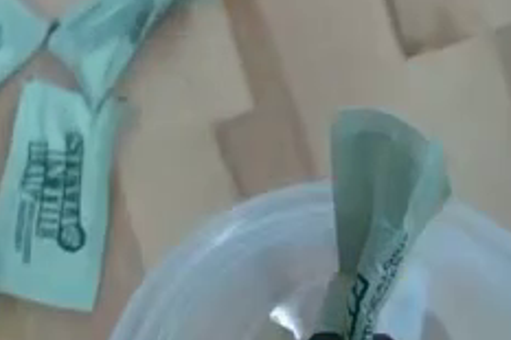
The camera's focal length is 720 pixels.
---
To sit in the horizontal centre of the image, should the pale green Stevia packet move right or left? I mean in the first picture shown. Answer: Right.
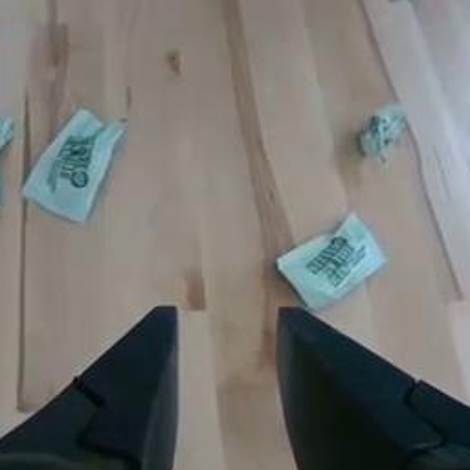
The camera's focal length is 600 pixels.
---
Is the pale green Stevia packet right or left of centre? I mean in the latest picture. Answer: Right.
